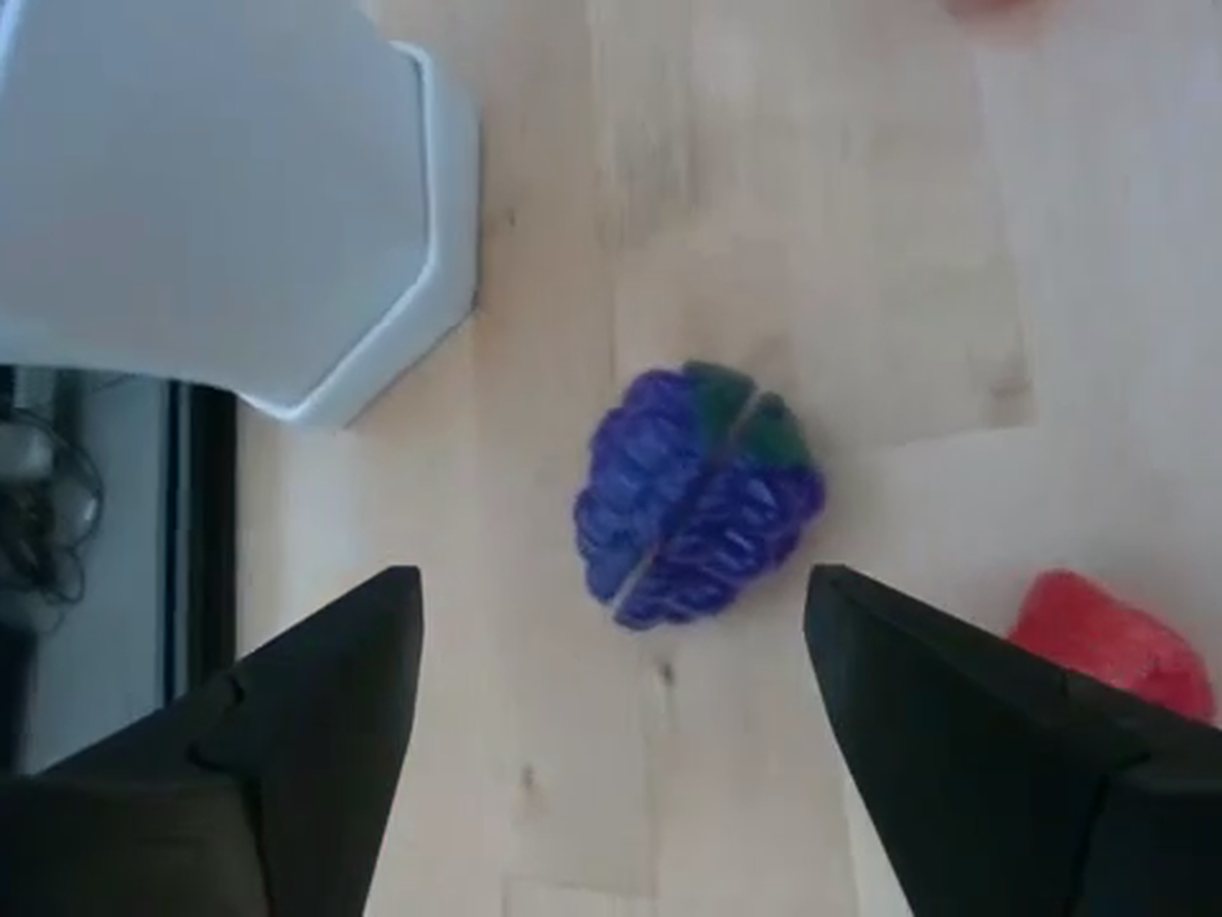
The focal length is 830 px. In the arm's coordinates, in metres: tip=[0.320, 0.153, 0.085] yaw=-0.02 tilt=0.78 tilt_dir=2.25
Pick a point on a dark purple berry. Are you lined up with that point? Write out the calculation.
Dark purple berry: at (698, 497)
Where the gripper would land if lowered vertically: (817, 624)
Offset right in the image: about -0.008 m
Offset up in the image: about 0.024 m
Image right, in the arm's axes = (cos(yaw), sin(yaw)) = (cos(-0.02), sin(-0.02)) = (1.000, -0.020)
Image up, in the arm's axes = (-sin(yaw), cos(yaw)) = (0.020, 1.000)
Move = offset right * image right + offset up * image up = -0.008 * (1.000, -0.020) + 0.024 * (0.020, 1.000) = (-0.008, 0.024) m
Target = tip + move = (0.320, 0.153) + (-0.008, 0.024) = (0.312, 0.177) m
Distance to move = sqrt((-0.008)^2 + 0.024^2) = 0.025 m
Lined up (within 0.02 m)? 0.025 >= 0.02, so no
